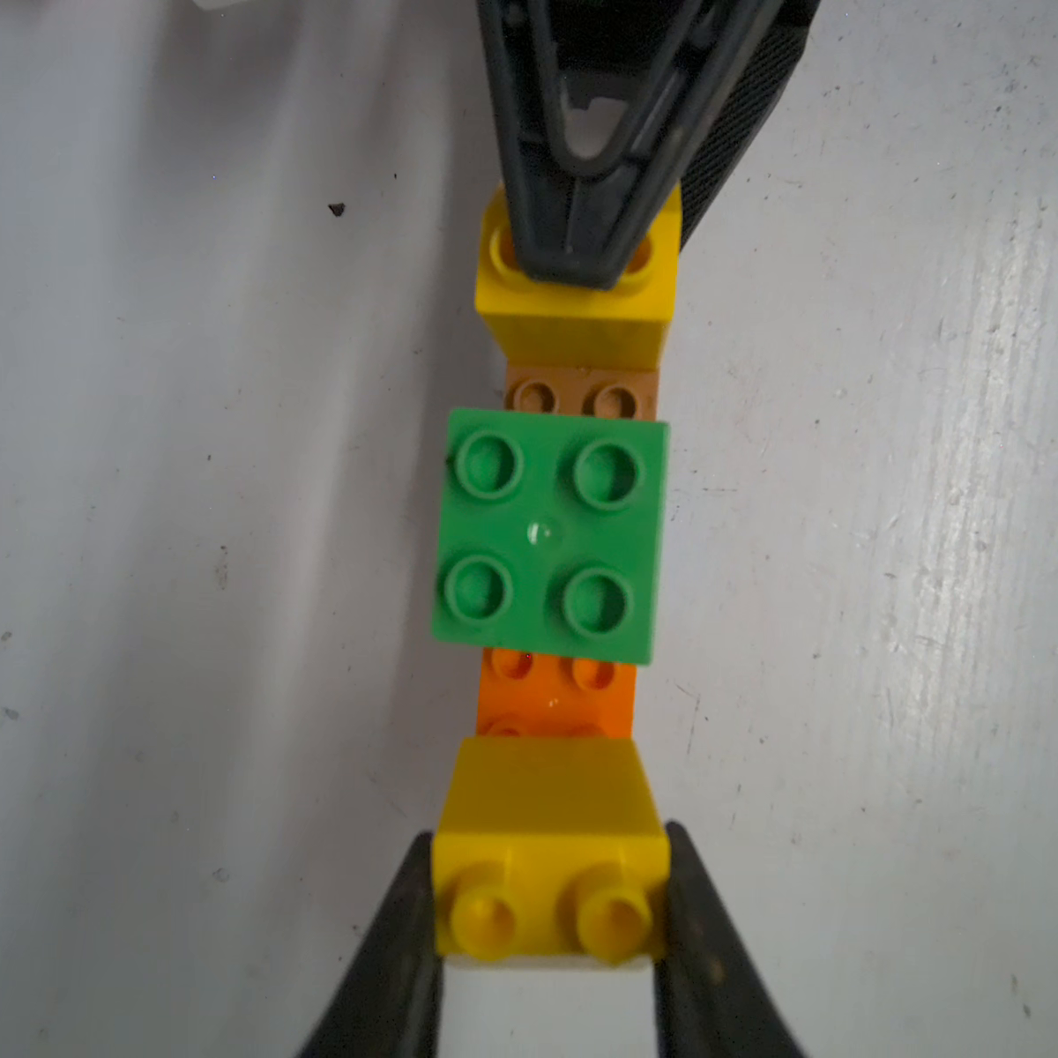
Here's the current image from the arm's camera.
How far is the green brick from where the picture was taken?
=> 8.8 centimetres
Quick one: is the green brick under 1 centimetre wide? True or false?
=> false
